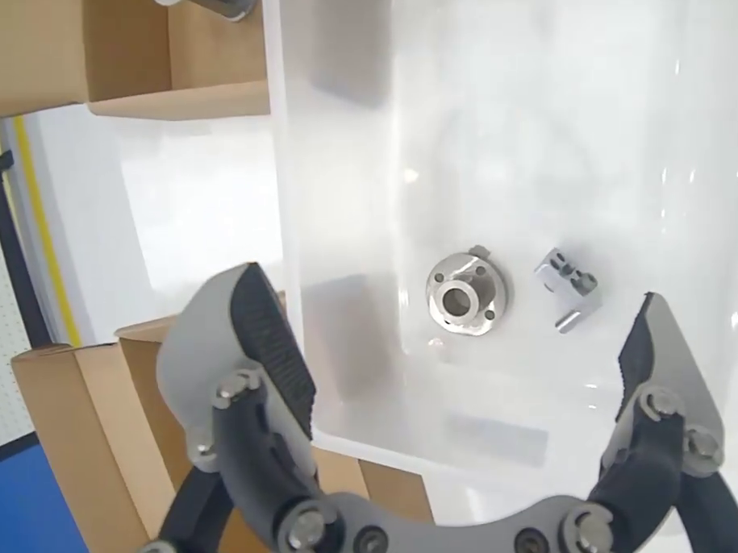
A gripper closing on the round metal flange seen at (465, 292) needs an opening of about 53mm.
The distance from the camera to the round metal flange seen at (465, 292) comes out to 247mm.
